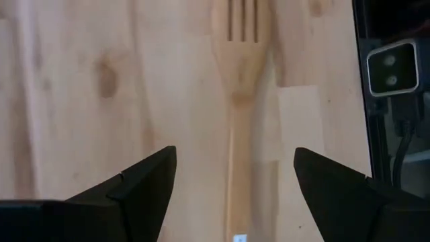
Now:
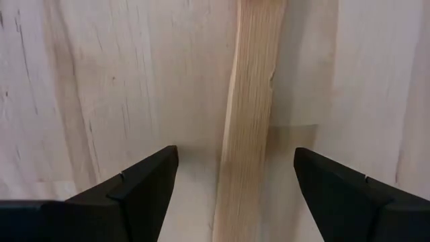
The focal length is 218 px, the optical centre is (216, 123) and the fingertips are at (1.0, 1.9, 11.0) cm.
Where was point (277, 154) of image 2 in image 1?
[257, 179]
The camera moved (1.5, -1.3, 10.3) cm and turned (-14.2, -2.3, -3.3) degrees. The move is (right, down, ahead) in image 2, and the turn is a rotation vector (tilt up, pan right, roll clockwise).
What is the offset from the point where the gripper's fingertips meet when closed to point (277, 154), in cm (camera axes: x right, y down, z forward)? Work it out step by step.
Match in image 1: (257, 179)
Lens distortion: small
Without the rotation = (257, 179) rotated by (14.2, 2.3, 3.3) degrees = (263, 126)
Disparity in y = 126 - 154 = -28 px
Pixels from centre = 126 - 123 = 3 px
Depth = (focal length * move down - pixels from centre * move ahead) / disparity = (218 * (-1.3) - 3 * 10.3) / (-28) = (-283.4 - 30.9) / (-28) = -314.3 / (-28) = 11.2 cm
Right of the camera = (x - centre x) * depth / focal length = (277 - 216) * 11.2 / 218 = 3.1 cm
Down from the camera = (y - centre y) * depth / focal length = (154 - 123) * 11.2 / 218 = 1.6 cm
From the fingertips = (right, down, depth) - fingertips = (3.1, 1.6, 11.2) - (1.0, 1.9, 11.0) = (2.1, -0.3, 0.2) cm
Would the fingertips close on that exact spot? maybe
